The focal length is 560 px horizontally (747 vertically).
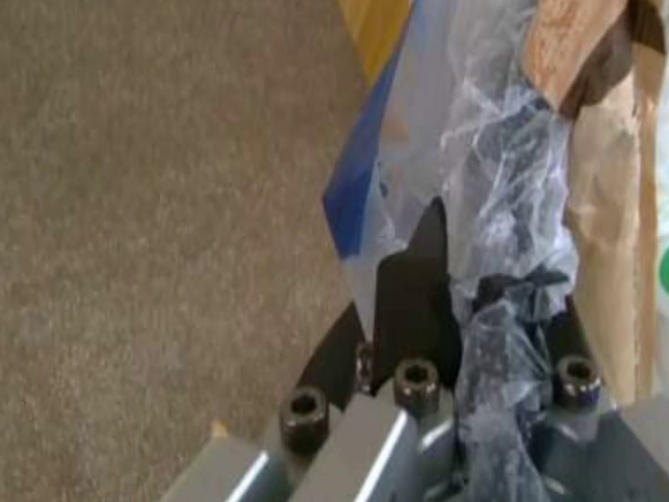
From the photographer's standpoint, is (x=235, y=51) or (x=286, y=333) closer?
(x=286, y=333)

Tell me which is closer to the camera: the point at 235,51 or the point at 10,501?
the point at 10,501

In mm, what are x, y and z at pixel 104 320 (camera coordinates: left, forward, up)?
(161, 420, -37)

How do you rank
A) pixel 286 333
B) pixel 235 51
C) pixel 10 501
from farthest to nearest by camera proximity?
pixel 235 51, pixel 286 333, pixel 10 501

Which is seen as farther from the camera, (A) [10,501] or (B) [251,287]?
(B) [251,287]

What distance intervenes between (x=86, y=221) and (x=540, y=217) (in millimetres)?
403

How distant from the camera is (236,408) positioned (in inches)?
16.56

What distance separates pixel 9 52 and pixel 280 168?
0.734ft

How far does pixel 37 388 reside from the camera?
39.0cm

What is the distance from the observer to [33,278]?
418 mm

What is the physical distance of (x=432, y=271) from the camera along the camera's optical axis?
0.118 m

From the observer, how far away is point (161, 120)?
1.649ft

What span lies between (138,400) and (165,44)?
0.257m

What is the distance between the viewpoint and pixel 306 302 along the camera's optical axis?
471 millimetres

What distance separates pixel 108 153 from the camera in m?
0.475

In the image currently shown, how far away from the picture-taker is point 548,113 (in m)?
0.115

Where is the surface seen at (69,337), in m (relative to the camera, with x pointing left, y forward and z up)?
(0.179, 0.409, -0.045)

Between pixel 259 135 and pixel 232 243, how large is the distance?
9.3 centimetres

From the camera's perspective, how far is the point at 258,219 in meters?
0.491

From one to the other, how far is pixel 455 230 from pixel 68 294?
0.369 metres

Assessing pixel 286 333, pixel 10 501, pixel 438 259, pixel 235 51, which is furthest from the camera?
pixel 235 51

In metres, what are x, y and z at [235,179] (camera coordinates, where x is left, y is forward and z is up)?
(0.084, 0.500, 0.047)

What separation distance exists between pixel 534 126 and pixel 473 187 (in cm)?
1.6
